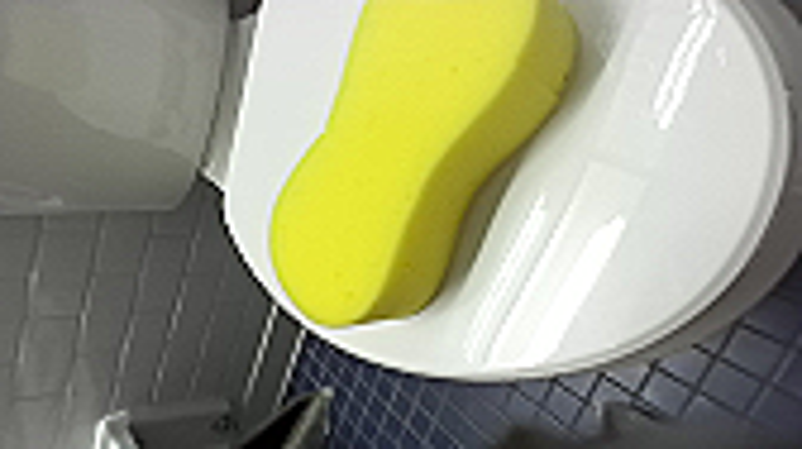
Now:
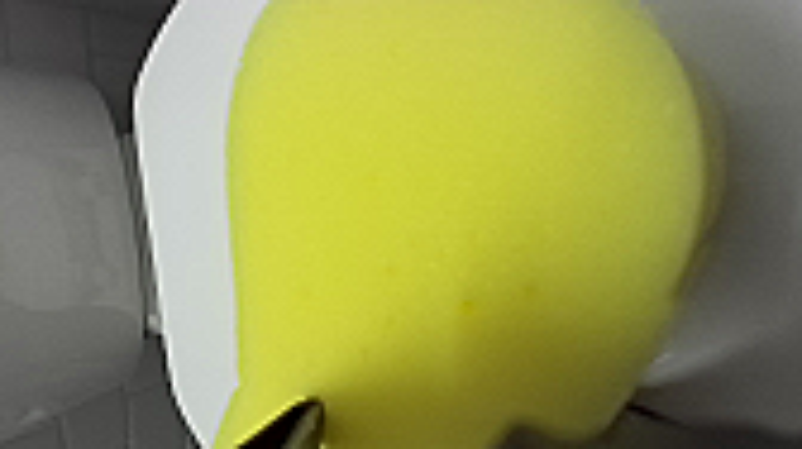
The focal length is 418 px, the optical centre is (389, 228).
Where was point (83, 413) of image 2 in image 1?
[117, 233]
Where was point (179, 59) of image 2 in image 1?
out of view
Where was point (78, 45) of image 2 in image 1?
out of view
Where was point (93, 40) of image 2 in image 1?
out of view
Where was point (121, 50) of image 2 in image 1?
out of view
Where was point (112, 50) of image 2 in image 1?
out of view
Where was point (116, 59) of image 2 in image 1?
out of view
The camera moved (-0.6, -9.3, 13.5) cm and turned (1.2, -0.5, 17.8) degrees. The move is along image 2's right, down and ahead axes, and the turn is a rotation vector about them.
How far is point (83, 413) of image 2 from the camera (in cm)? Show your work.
Same point in image 1: (117, 233)
Lens distortion: small
Without the rotation = (117, 233) rotated by (-1.2, 0.5, -17.8) degrees = (137, 324)
Disparity in y = 324 - 413 = -89 px
Pixels from centre = 324 - 228 = 96 px
Depth = (focal length * move down - pixels from centre * move ahead) / disparity = (418 * (-9.3) - 96 * 13.5) / (-89) = (-3887.4 - 1296) / (-89) = -5183.4 / (-89) = 58.2 cm
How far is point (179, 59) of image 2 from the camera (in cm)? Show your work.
Same point in image 1: out of view, so can't triangulate
Depth by eye ~ 29.6 cm
